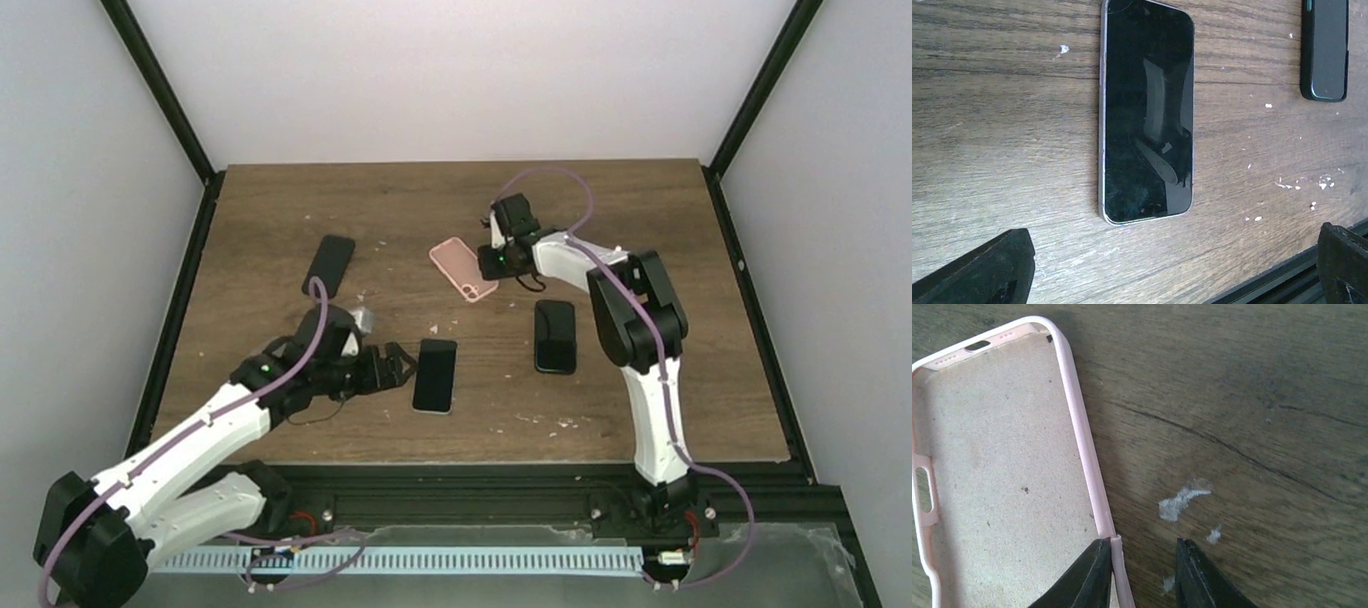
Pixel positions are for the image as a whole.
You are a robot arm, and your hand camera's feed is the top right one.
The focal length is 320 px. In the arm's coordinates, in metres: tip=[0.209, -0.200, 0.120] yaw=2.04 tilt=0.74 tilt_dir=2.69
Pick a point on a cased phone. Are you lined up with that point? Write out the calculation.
Cased phone: at (1324, 28)
Going straight down, the gripper lands at: (1063, 188)
Offset right in the image ≈ 0.262 m
Offset up in the image ≈ 0.136 m
Image right, in the arm's axes = (cos(yaw), sin(yaw)) = (cos(2.04), sin(2.04)) = (-0.452, 0.892)
Image up, in the arm's axes = (-sin(yaw), cos(yaw)) = (-0.892, -0.452)
Move = offset right * image right + offset up * image up = 0.262 * (-0.452, 0.892) + 0.136 * (-0.892, -0.452) = (-0.240, 0.172) m
Goal = tip + move = (0.209, -0.200) + (-0.240, 0.172) = (-0.031, -0.028) m
Length of the move = sqrt((-0.240)^2 + 0.172^2) = 0.295 m
Lined up (within 0.02 m)? 0.295 >= 0.02, so no
